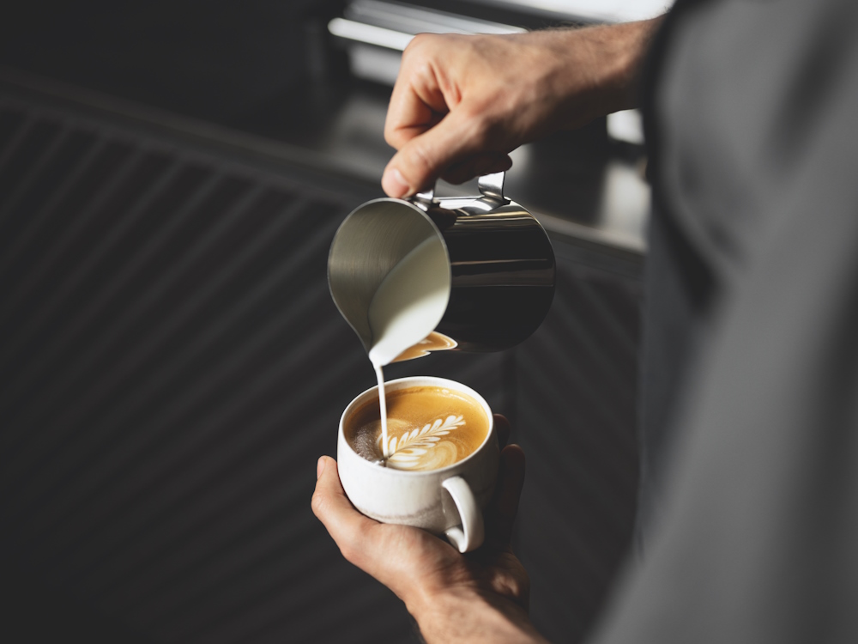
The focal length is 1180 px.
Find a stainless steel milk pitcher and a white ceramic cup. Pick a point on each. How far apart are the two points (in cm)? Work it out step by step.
Stainless steel milk pitcher: at (474, 262), depth ~ 64.7 cm
White ceramic cup: at (427, 488), depth ~ 65.1 cm
Difference in the image plane ~ 12.7 cm
Depth difference = 65.1 - 64.7 = 0.4 cm
Total distance = sqrt(difference in the image plane**2 + depth difference**2) = sqrt(12.7**2 + 0.4**2) = 12.7 cm
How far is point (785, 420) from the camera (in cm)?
38.8
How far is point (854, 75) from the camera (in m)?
0.392
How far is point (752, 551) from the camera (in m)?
0.392
